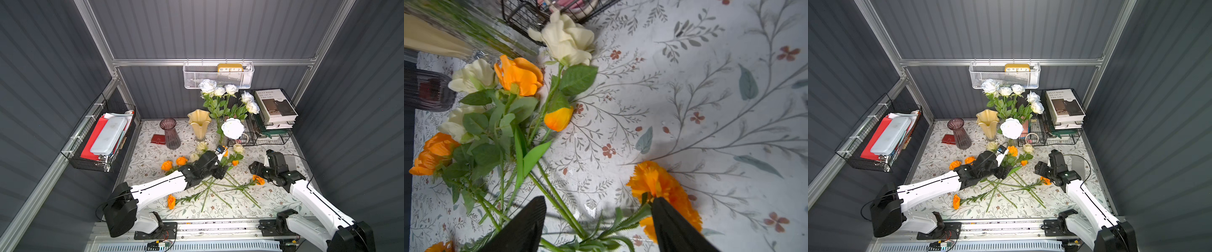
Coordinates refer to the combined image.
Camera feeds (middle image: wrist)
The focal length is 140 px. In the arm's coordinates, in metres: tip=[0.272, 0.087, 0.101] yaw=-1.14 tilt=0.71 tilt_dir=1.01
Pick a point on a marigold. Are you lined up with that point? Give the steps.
Marigold: at (653, 181)
Going straight down, the gripper lands at: (632, 174)
Gap right in the picture ≈ 0.029 m
Gap up in the picture ≈ 0.005 m, ignoring height (the point only appears below the landing spot because of the viewpoint)
Picture right, in the arm's axes = (cos(yaw), sin(yaw)) = (cos(-1.14), sin(-1.14)) = (0.418, -0.909)
Picture up, in the arm's axes = (-sin(yaw), cos(yaw)) = (0.909, 0.418)
Move = gap right * picture right + gap up * picture up = 0.029 * (0.418, -0.909) + 0.005 * (0.909, 0.418) = (0.017, -0.024) m
Goal = tip + move = (0.272, 0.087) + (0.017, -0.024) = (0.289, 0.063) m
Distance to move = sqrt(0.017^2 + (-0.024)^2) = 0.029 m
Lined up (within 0.02 m)? 0.029 >= 0.02, so no
